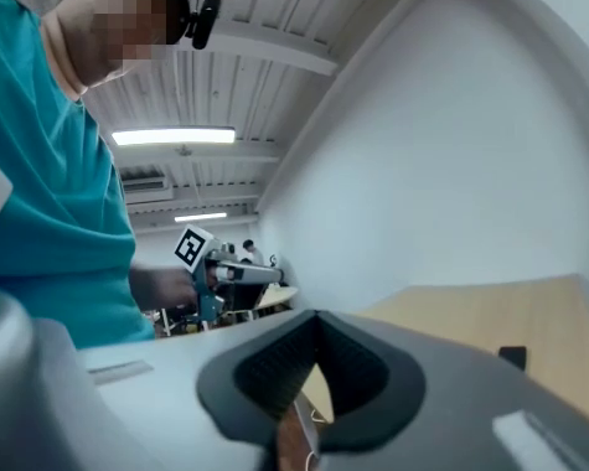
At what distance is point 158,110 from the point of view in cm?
162.6

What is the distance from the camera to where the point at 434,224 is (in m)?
0.924

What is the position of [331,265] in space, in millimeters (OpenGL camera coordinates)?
(412, -343, -2052)

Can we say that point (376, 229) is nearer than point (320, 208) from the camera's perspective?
Yes

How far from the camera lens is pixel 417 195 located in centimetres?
99.8

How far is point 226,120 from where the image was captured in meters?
2.063

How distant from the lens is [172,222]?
180.14 inches

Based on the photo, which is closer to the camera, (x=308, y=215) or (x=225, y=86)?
(x=225, y=86)

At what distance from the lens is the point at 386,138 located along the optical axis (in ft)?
3.673

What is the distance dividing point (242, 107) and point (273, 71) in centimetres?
59.6

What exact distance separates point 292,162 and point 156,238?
433.5cm

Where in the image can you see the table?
[500, 309]

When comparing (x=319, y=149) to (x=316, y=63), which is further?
(x=319, y=149)

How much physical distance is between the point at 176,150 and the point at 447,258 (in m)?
2.562

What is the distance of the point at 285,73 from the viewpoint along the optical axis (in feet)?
4.952

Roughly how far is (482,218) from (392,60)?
3.914 feet

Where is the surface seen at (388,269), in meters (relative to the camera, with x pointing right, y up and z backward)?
(0.712, -0.268, -1.310)

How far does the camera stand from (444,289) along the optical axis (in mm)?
844
